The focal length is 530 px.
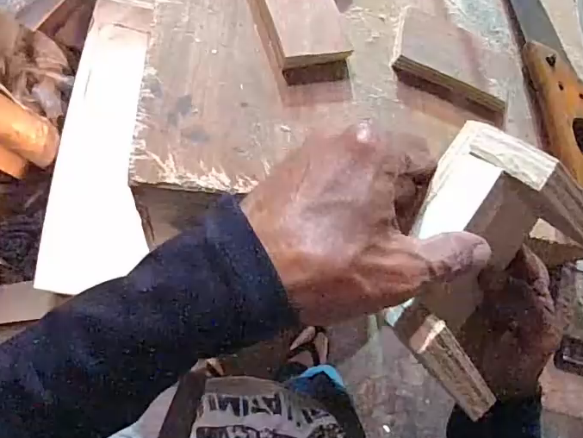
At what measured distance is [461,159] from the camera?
25.9 centimetres

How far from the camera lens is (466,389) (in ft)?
0.80

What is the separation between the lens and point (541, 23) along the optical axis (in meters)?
0.43

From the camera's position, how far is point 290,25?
14.35 inches

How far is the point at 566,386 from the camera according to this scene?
0.48 meters
